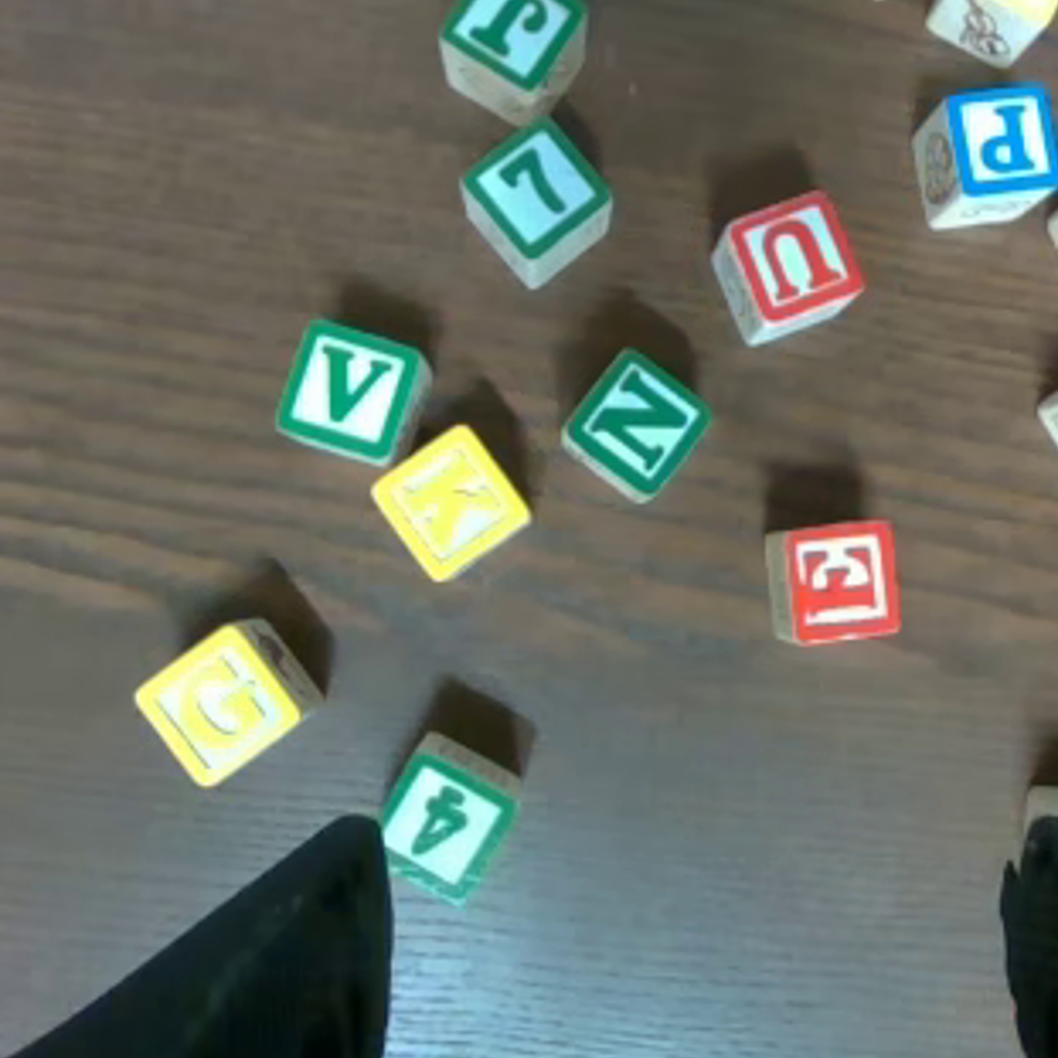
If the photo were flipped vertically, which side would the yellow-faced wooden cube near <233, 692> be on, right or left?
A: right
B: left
B

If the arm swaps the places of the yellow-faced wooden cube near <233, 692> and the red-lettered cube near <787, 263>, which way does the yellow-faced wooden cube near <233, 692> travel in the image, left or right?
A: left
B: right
B

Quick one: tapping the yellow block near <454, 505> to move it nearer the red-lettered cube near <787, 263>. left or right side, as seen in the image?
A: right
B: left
B

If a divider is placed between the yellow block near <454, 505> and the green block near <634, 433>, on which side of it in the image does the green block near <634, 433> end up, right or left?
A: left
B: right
B

